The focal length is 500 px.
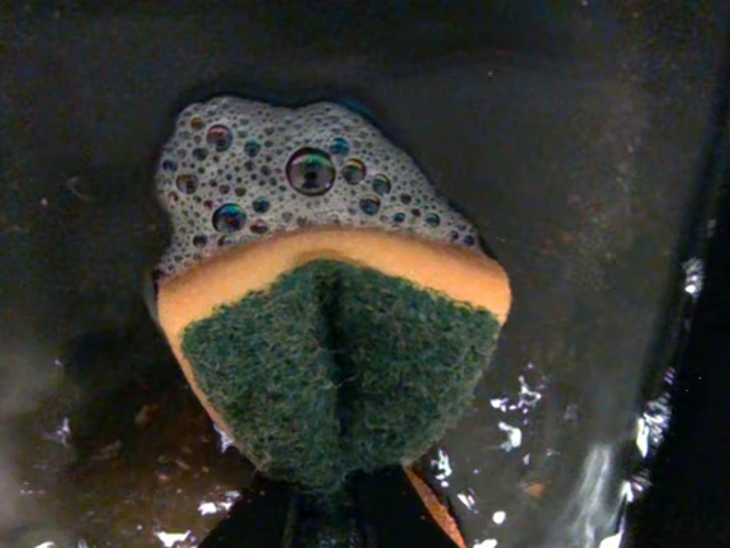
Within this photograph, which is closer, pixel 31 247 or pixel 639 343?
pixel 31 247

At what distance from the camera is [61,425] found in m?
0.081

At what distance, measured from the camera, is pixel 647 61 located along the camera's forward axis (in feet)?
0.319

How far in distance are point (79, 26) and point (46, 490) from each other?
3.10 inches

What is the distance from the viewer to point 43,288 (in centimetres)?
7.7

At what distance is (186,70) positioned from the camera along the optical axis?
0.251ft

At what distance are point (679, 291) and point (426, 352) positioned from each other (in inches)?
2.60

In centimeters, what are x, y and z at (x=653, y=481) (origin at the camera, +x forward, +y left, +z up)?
(11.1, -6.2, -4.5)

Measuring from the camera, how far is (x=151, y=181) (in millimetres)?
78

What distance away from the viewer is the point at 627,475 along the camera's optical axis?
0.111 metres

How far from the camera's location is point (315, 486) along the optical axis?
0.231 feet

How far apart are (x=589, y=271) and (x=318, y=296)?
0.058m

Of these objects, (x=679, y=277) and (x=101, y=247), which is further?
(x=679, y=277)

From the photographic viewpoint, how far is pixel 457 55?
86 millimetres

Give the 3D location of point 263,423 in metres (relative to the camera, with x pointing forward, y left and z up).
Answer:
(0.069, 0.014, -0.021)

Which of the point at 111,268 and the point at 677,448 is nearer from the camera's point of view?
the point at 111,268

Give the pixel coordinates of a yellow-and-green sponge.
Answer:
(332, 358)
